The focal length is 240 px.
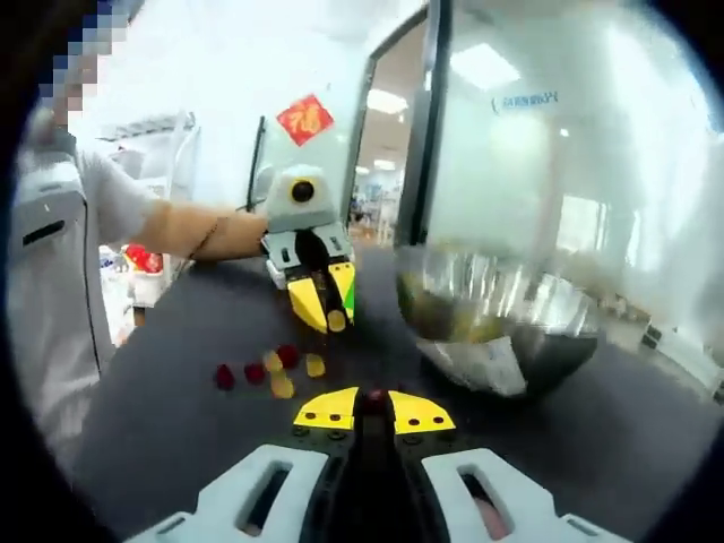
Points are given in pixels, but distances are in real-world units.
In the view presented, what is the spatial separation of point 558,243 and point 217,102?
232.9 centimetres

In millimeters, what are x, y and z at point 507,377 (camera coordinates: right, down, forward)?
(79, 57, 114)

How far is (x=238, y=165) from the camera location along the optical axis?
1.488 meters

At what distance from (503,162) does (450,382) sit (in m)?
0.647

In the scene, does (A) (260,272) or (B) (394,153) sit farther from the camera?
(B) (394,153)

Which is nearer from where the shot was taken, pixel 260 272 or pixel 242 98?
pixel 260 272

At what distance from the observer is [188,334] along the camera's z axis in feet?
0.555

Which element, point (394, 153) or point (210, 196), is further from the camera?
point (394, 153)

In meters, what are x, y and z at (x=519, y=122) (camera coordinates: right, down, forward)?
(0.417, -0.437, 0.470)

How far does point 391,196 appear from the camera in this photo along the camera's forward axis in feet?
7.271

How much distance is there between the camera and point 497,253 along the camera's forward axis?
0.614 m

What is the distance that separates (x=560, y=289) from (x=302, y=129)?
1.875 meters

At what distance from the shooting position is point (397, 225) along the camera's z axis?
38.77 inches

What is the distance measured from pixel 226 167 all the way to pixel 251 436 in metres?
1.974

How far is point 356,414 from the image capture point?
0.278 feet

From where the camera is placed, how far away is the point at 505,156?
54.6cm

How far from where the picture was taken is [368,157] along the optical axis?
1.933m

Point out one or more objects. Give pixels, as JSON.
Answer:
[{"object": "red candy", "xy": [373, 398]}]
